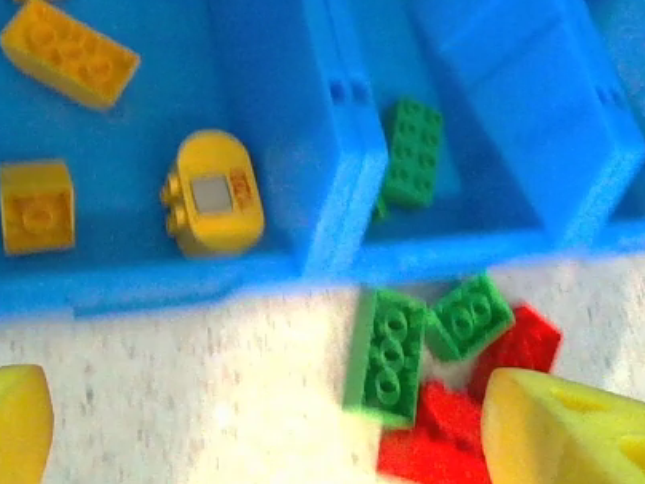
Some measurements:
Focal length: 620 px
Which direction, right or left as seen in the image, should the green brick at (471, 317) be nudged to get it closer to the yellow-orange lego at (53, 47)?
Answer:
left
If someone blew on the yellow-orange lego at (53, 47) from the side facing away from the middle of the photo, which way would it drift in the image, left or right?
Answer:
right
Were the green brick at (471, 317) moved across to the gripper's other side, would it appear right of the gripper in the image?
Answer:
no
